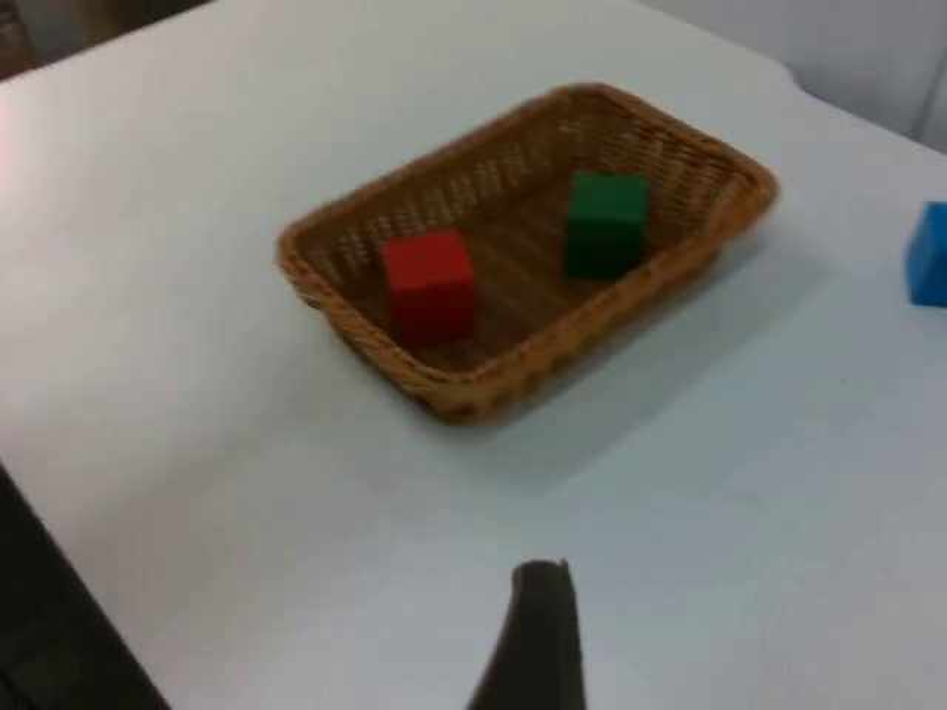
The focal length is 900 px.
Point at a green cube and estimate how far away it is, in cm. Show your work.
Location: (610, 203)
Endpoints: (602, 279), (608, 175)
Apparent size = sqrt((608 - 602)^2 + (279 - 175)^2) = 104 px
Physical size: about 6.7 cm
Depth = focal length * physical size / apparent size = 900 * 6.7 / 104 = 58.0 cm
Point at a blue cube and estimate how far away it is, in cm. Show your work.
Location: (928, 244)
Endpoints: (926, 207), (926, 305)
Apparent size = 305 - 207 = 98 px
Physical size: about 6.3 cm
Depth = focal length * physical size / apparent size = 900 * 6.3 / 98 = 57.9 cm
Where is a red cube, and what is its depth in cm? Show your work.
Location: (429, 269)
Endpoints: (423, 236), (439, 343)
Apparent size = sqrt((439 - 423)^2 + (343 - 236)^2) = 108 px
Physical size: about 6.7 cm
Depth = focal length * physical size / apparent size = 900 * 6.7 / 108 = 55.8 cm
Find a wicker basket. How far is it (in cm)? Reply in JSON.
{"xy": [494, 184], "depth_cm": 65.2}
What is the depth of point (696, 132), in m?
0.624
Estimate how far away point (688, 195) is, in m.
0.632
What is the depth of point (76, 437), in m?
0.544
